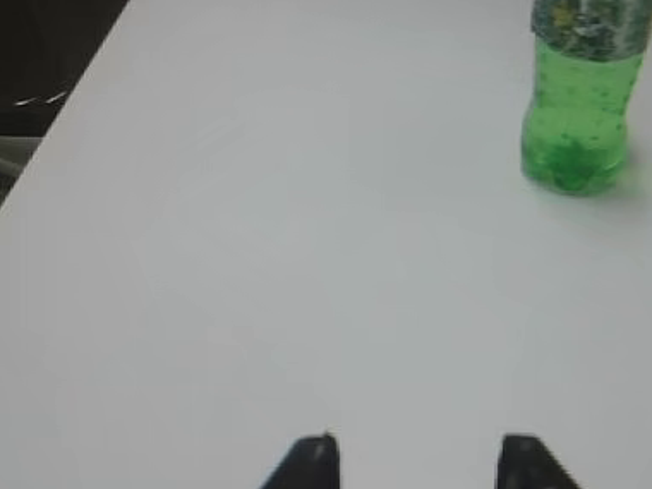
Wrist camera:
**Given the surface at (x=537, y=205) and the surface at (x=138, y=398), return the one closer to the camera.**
the surface at (x=138, y=398)

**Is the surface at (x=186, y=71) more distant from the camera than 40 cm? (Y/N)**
Y

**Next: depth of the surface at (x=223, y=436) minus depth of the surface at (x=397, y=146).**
-13.2 cm

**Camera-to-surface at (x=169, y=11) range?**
62.6 cm

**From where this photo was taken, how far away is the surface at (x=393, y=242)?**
45.4 cm

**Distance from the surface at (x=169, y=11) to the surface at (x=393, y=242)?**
28.1 cm

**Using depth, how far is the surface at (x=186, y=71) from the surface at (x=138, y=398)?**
25.8 cm

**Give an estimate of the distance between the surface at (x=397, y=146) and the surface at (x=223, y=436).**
21.5 cm

